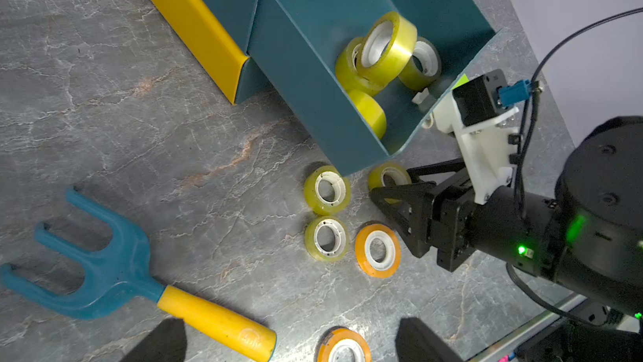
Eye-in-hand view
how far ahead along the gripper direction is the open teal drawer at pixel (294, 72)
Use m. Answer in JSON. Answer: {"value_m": 0.133}
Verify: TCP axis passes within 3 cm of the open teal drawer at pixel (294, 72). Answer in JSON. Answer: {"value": false}
